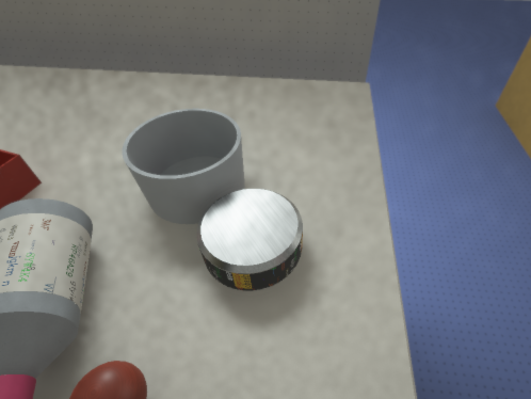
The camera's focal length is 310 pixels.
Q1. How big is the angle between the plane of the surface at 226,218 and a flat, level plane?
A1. 0 deg

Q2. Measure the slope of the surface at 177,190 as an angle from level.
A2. 87 deg

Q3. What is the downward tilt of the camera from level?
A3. 47 deg

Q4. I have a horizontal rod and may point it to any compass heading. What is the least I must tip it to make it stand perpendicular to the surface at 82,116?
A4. 90 deg

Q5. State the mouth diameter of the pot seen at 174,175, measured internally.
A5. 4 in

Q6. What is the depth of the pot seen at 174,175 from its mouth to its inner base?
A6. 2 in

